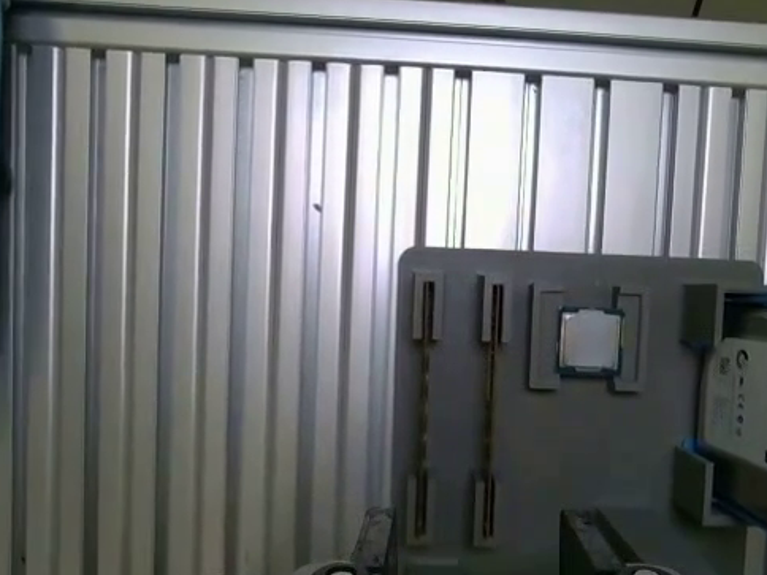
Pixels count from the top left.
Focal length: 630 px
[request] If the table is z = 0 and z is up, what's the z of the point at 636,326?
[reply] Its height is 17 mm.
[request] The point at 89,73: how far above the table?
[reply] It's 0 mm up.
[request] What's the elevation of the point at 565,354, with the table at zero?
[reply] It's 19 mm up.
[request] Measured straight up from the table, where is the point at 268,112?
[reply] Its height is 0 mm.
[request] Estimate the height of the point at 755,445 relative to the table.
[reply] It's 66 mm up.
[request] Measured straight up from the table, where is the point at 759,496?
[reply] It's 72 mm up.
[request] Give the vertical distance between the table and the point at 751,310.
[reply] Its height is 55 mm.
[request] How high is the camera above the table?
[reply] It's 351 mm up.
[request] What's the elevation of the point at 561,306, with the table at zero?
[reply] It's 19 mm up.
